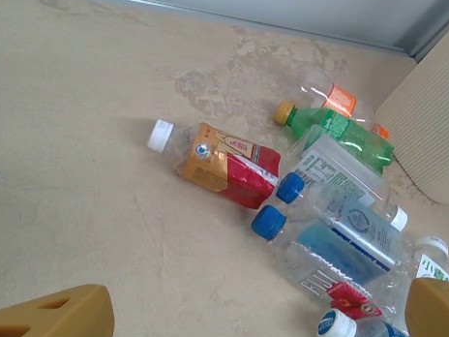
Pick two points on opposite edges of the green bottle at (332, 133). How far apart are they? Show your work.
Real span ≈ 15.9 cm
Edge pixels: (276, 115), (391, 153)
Apparent span = √((391 - 276)² + (153 - 115)²) = 121 px
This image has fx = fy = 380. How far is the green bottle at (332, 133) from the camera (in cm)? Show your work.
Distance = focal length × real span / apparent span = 380 × 15.9 / 121 = 49.9 cm
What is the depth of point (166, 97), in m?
0.445
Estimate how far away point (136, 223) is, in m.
0.338
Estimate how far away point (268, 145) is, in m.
0.481
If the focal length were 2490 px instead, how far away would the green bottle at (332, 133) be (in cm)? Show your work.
Distance = focal length × real span / apparent span = 2490 × 15.9 / 121 = 327.2 cm
